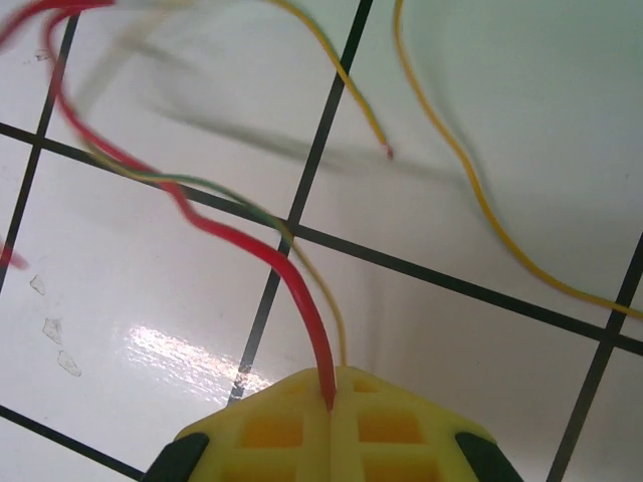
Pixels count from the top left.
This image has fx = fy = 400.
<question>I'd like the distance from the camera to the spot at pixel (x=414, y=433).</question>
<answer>Around 6.9 centimeters.</answer>
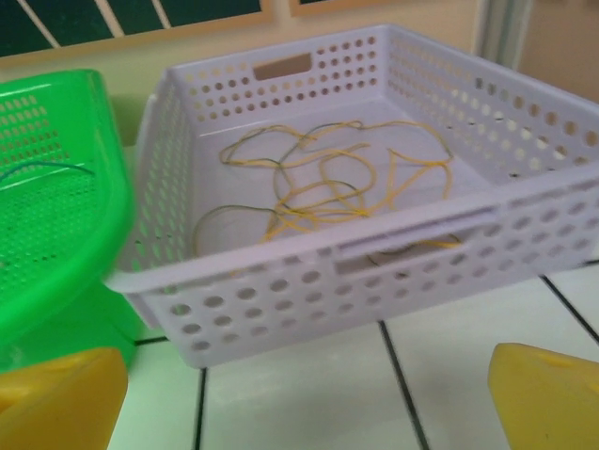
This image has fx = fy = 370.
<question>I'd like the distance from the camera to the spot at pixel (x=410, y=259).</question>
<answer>Around 16.9 centimeters.</answer>
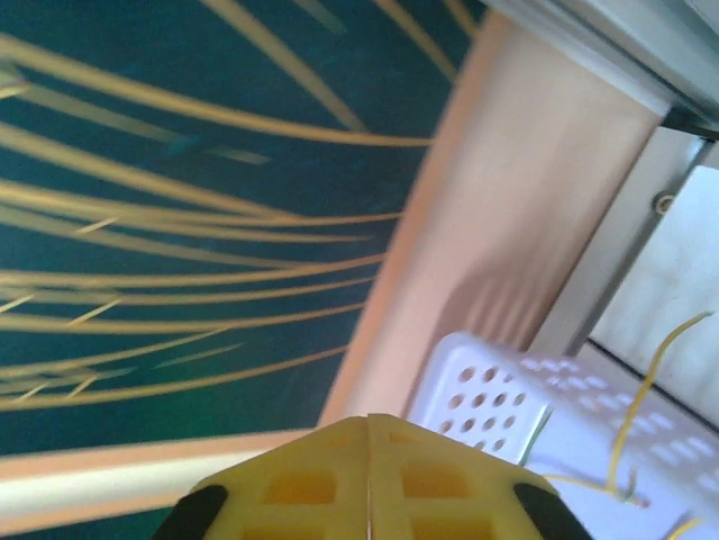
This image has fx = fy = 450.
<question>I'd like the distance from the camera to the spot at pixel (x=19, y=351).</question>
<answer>Around 14.9 centimeters.</answer>
